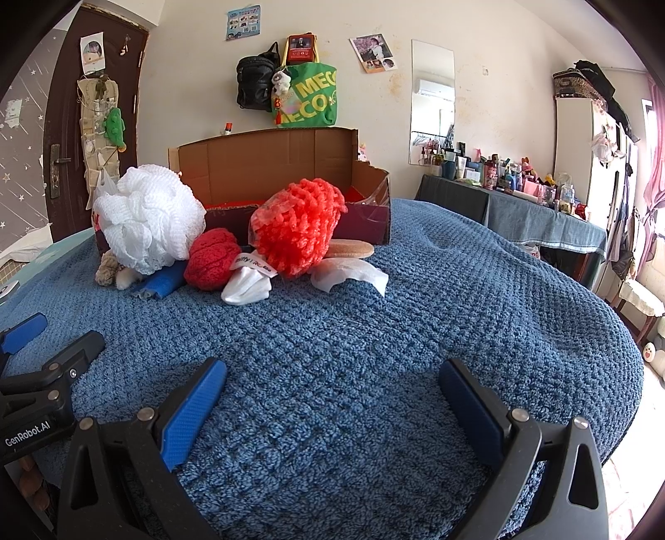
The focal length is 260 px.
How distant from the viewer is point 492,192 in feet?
3.155

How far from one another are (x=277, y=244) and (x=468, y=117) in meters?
1.717

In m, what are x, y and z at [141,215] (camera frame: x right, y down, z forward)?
(-0.134, -0.051, 0.136)

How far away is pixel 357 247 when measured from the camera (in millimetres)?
199

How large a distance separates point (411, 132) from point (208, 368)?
1.571 m

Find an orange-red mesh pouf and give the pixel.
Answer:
(297, 227)

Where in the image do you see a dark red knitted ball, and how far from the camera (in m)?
(212,260), 0.156 m

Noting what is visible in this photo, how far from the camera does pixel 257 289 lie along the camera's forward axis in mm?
149

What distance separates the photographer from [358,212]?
0.727 ft

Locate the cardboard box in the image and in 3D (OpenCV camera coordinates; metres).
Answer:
[266, 166], at (-0.124, -0.226, 0.424)

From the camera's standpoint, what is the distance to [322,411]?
0.087 meters

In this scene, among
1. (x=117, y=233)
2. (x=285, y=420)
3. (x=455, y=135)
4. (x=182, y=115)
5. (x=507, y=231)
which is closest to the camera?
(x=285, y=420)

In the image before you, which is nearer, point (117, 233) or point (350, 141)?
point (117, 233)

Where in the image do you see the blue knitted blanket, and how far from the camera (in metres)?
(416, 332), 0.129 metres

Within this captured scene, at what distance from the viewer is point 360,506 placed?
0.179 feet

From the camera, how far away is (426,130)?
1231 millimetres

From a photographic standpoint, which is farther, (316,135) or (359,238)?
(316,135)

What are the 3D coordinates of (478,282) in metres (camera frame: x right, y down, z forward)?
(0.113, -0.005, 0.175)

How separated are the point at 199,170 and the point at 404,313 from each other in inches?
18.65

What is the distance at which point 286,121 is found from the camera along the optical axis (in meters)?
1.065

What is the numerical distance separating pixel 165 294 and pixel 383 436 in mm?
167
